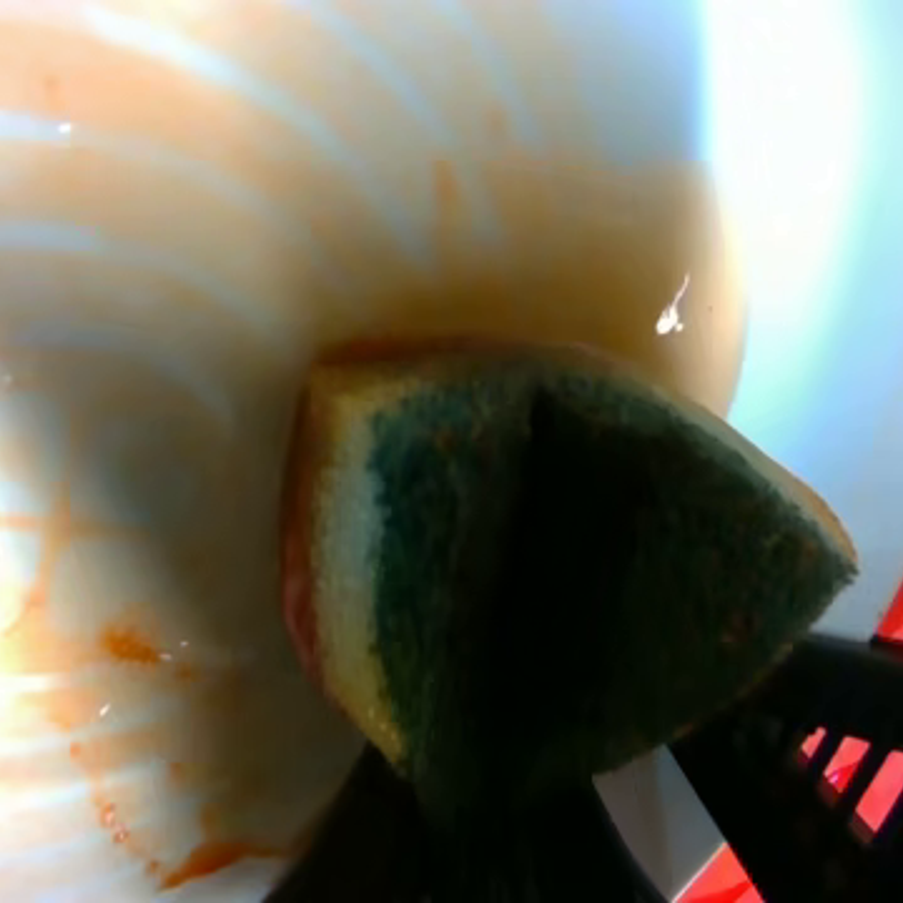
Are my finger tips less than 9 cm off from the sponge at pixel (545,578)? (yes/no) Yes
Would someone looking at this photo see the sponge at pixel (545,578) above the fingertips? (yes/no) Yes
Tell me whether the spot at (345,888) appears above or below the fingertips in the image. Below
